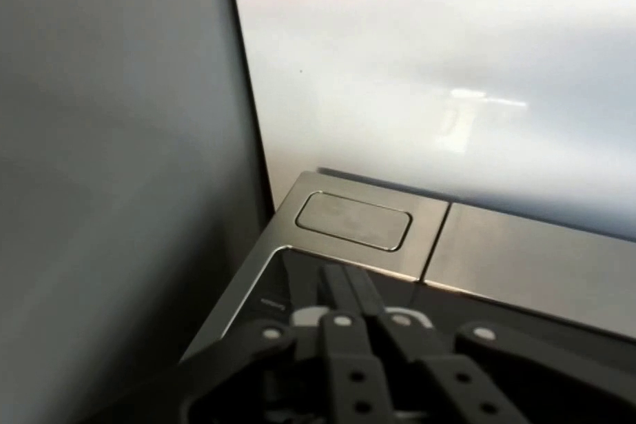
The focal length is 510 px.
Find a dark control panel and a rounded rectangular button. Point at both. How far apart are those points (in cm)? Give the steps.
Dark control panel: pixel (302, 276), depth ≈ 28.6 cm
Rounded rectangular button: pixel (354, 220), depth ≈ 30.5 cm
Offset in the image plane ≈ 4.6 cm
Depth offset = 30.5 − 28.6 = 1.9 cm
Straight-line distance = √(offset in the image plane² + depth offset²) = √(4.6² + 1.9²) = 5.0 cm
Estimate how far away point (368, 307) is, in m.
0.138
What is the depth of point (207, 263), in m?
0.391
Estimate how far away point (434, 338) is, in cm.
12.1
